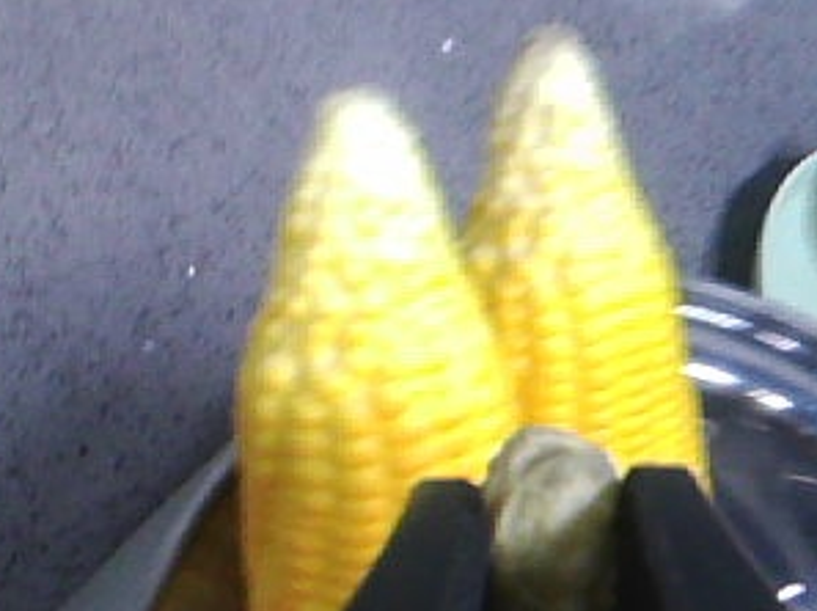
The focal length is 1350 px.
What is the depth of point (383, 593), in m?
0.093
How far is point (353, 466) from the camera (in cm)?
18.4
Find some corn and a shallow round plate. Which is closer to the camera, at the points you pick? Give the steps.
Corn: pixel (372, 389), depth ≈ 18.3 cm
Shallow round plate: pixel (807, 265), depth ≈ 51.6 cm
Comparison: 18.3 < 51.6
Answer: corn
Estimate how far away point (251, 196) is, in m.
0.424
